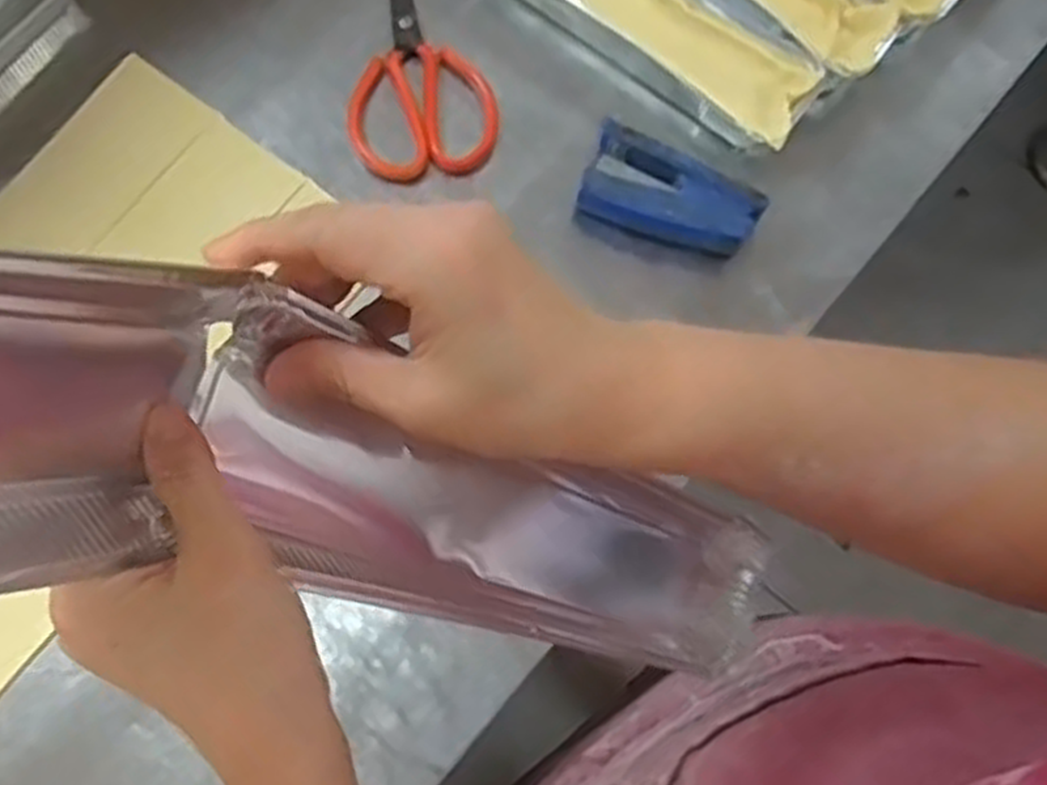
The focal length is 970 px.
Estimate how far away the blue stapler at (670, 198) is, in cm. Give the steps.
Endpoints: (587, 167), (752, 233)
Physical span ≈ 11.8 cm
Apparent span = sqrt((752 - 587)^2 + (233 - 167)^2) = 178 px
Distance from the camera = focal length * physical span / apparent span = 970 * 11.8 / 178 = 64.3 cm
